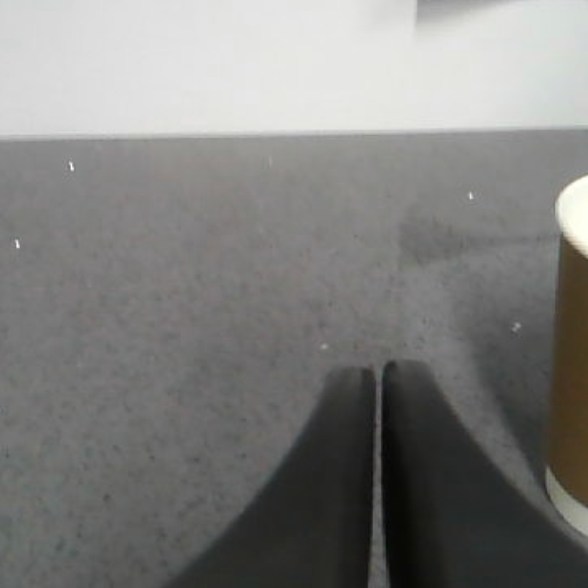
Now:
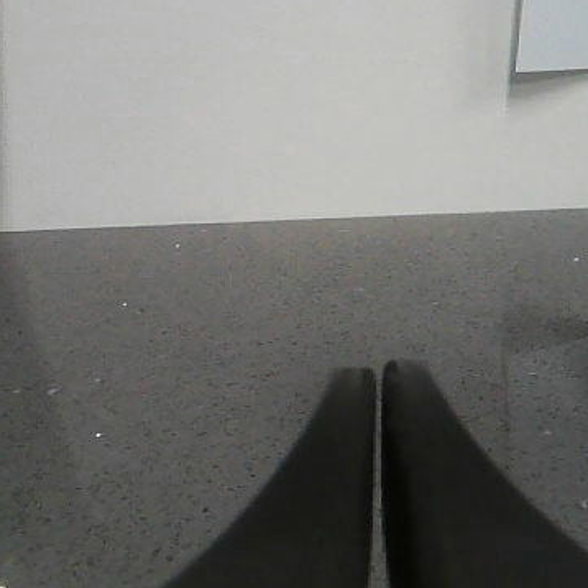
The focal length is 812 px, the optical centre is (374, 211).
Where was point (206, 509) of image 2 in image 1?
[107, 500]
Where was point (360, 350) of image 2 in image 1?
[259, 307]
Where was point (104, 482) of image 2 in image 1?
[5, 468]
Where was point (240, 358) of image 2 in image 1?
[139, 317]
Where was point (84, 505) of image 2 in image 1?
out of view
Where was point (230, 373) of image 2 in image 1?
[129, 336]
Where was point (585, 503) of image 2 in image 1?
hidden
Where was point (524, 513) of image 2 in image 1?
on the gripper
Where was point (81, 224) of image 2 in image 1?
out of view
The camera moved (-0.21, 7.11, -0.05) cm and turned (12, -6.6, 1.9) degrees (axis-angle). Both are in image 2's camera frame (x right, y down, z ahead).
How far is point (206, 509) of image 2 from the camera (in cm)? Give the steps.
In image 1: (107, 500)
Lens distortion: small
Corrected for the turn = (107, 500) rotated by (-12, 6.6, -1.9) degrees = (199, 705)
Parallax in y = 705 - 509 = 196 px
Pixels from centre = 705 - 211 = 494 px
Depth = (focal length * move down - pixels from centre * move ahead) / parallax = (812 * 7.11 - 494 * (-0.05)) / 196 = (5773.32 - (-24.7)) / 196 = 5798.02 / 196 = 29.6 cm
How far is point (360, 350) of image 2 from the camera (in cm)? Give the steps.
In image 1: (259, 307)
Lens distortion: small
Corrected for the turn = (259, 307) rotated by (-12, 6.6, -1.9) degrees = (357, 487)
Parallax in y = 487 - 350 = 137 px
Pixels from centre = 487 - 211 = 276 px
Depth = (focal length * move down - pixels from centre * move ahead) / parallax = (812 * 7.11 - 276 * (-0.05)) / 137 = (5773.32 - (-13.8)) / 137 = 5787.12 / 137 = 42.2 cm
